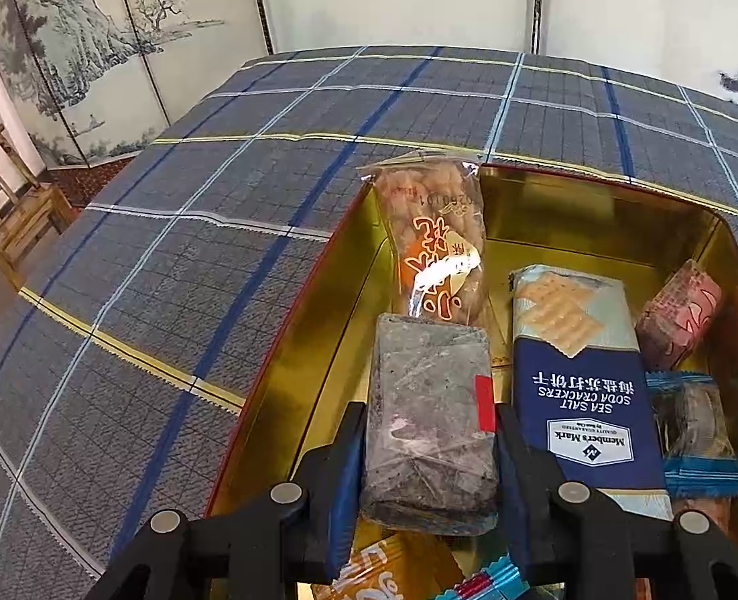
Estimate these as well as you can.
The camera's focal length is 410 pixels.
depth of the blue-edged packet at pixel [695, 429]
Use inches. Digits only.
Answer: 4.2
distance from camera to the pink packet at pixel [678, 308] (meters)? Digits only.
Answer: 0.133
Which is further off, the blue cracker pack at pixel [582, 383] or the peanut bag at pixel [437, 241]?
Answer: peanut bag
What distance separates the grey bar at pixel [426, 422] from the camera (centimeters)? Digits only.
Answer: 10.3
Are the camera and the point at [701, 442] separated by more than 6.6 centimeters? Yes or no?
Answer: yes
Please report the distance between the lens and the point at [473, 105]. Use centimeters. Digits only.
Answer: 33.2
